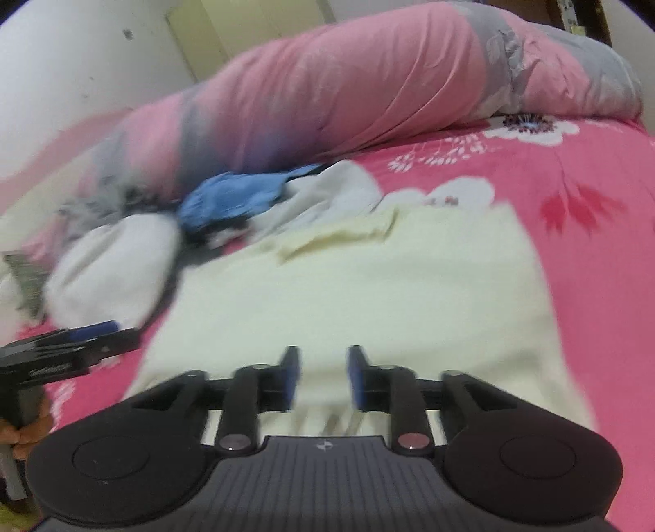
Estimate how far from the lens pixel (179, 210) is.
Approximately 54.2 cm
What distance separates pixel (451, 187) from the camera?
Approximately 38.6 cm
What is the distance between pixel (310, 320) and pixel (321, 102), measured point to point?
Approximately 40.3 cm
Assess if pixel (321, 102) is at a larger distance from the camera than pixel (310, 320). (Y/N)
Y
